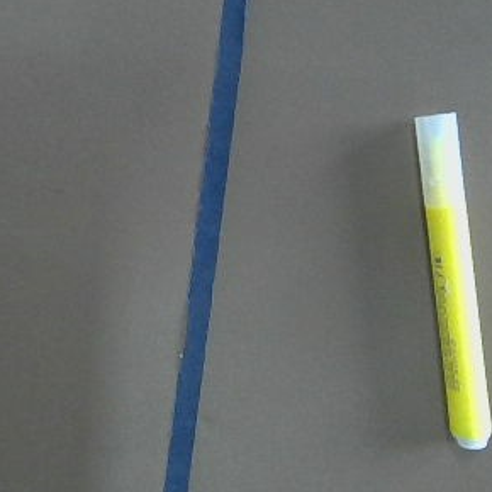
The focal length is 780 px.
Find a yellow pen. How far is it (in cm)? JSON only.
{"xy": [436, 131], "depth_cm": 30.7}
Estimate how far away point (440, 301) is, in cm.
31.3
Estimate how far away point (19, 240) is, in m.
0.32
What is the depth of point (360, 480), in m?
0.32
